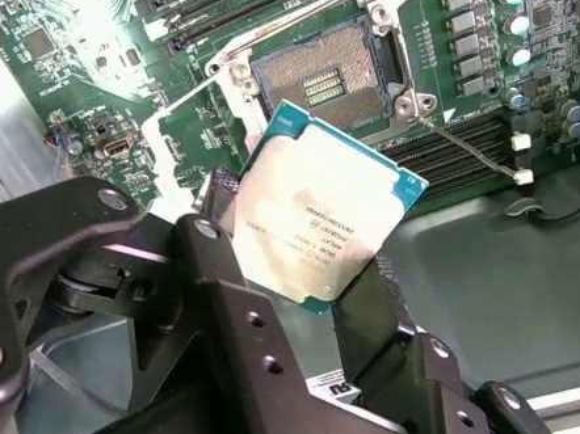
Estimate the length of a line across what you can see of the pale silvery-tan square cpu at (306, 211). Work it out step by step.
Actual size ≈ 4.4 cm
Edge pixels: (243, 175), (377, 252)
Apparent size = sqrt((377 - 243)^2 + (252 - 175)^2) = 155 px
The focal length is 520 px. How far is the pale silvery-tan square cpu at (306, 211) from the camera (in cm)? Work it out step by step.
Depth = focal length * actual size / apparent size = 520 * 4.4 / 155 = 14.8 cm
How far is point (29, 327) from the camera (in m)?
0.09
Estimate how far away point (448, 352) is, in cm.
12.4
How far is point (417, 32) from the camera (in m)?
0.24
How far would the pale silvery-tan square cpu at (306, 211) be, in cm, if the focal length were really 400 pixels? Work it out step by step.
Depth = focal length * actual size / apparent size = 400 * 4.4 / 155 = 11.4 cm
